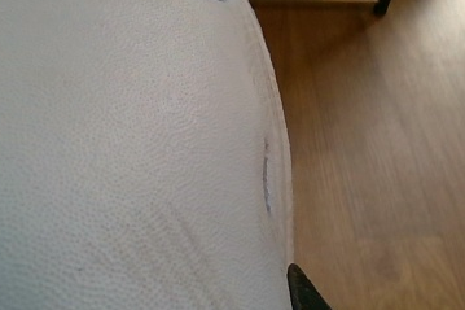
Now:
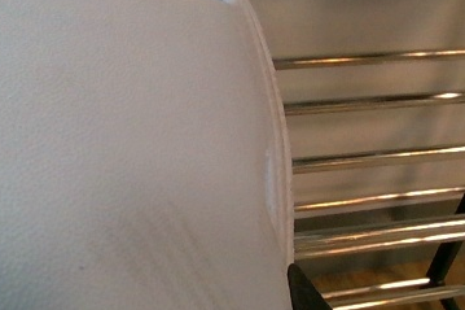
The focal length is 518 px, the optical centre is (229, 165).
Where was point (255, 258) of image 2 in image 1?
moved
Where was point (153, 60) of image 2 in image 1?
moved
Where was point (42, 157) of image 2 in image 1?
moved
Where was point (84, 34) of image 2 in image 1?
moved
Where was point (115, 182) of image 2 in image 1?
moved
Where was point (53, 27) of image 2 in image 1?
moved
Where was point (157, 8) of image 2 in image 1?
moved
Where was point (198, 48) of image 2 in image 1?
moved
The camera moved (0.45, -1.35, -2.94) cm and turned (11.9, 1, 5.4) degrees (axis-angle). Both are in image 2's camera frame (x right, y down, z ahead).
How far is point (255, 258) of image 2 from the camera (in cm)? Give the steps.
Same point in image 1: it moved, so can't triangulate
Depth by eye ≈ 7.3 cm
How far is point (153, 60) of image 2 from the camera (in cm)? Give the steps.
Same point in image 1: it moved, so can't triangulate
Depth by eye ≈ 7.4 cm
